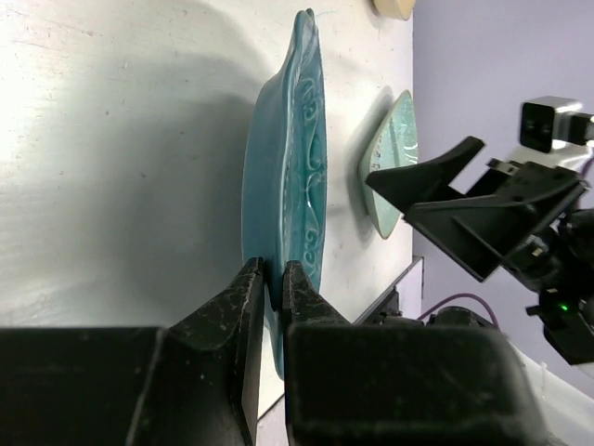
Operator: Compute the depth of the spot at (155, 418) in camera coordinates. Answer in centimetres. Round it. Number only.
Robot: 4
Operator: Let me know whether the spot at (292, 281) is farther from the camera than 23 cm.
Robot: nope
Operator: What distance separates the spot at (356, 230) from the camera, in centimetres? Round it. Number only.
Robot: 45
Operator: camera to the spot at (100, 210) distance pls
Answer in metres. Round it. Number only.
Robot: 0.17
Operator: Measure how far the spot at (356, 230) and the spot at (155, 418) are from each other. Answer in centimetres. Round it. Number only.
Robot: 43
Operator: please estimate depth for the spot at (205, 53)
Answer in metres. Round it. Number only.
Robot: 0.22
